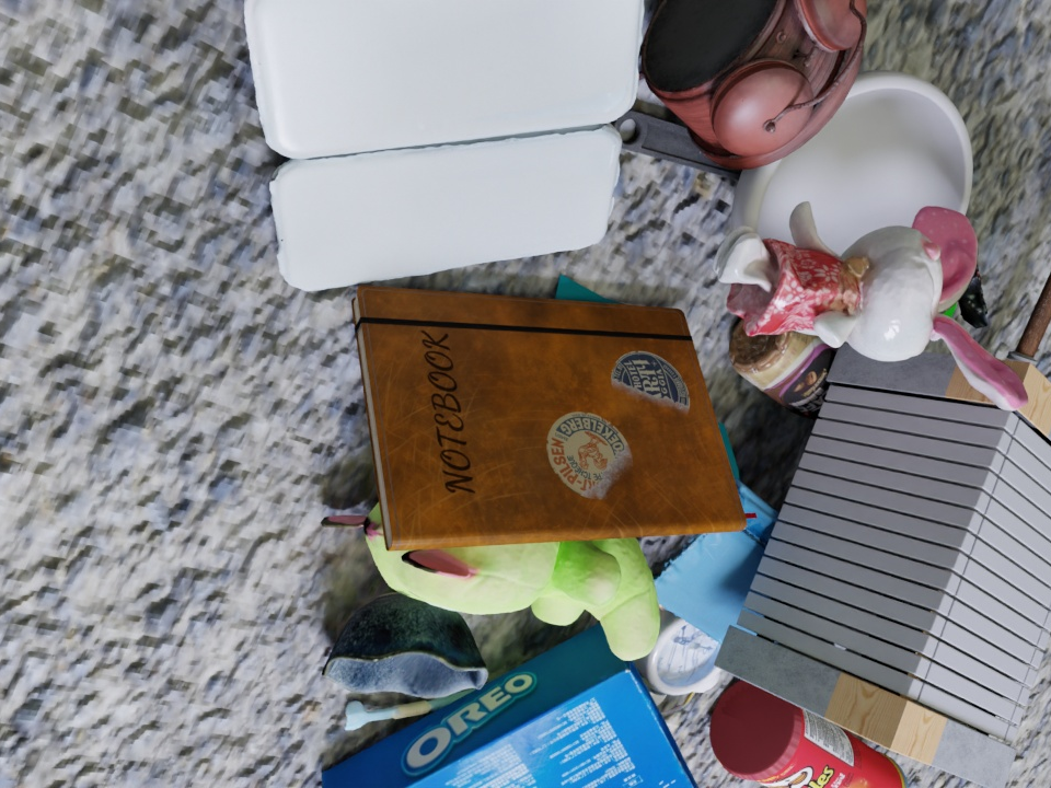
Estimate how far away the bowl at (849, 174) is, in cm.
67.7
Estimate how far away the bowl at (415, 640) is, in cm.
66.7
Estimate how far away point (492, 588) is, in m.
0.589
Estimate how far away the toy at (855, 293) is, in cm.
61.2
